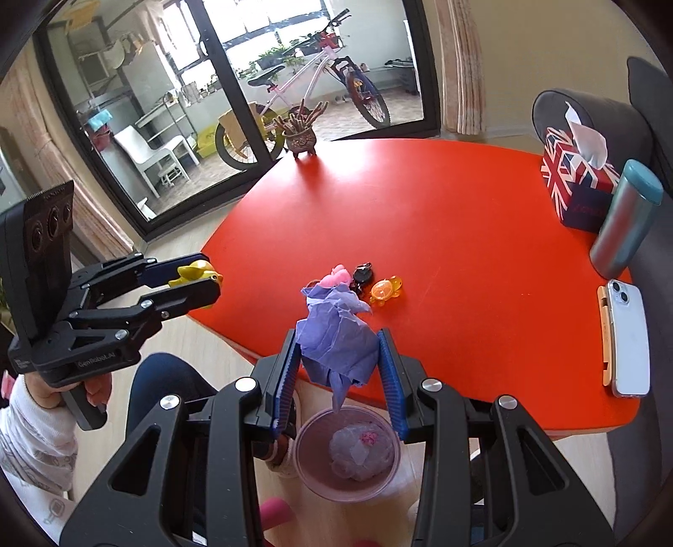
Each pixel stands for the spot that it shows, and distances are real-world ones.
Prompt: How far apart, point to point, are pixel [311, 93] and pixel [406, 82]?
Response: 1.287 m

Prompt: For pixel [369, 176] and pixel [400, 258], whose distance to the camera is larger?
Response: pixel [369, 176]

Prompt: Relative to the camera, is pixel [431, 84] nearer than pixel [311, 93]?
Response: yes

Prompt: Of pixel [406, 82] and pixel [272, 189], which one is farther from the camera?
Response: pixel [406, 82]

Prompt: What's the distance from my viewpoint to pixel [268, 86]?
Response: 1.316 m

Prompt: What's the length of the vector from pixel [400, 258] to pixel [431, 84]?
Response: 1.457 m

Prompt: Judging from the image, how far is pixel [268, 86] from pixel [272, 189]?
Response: 1.329 m

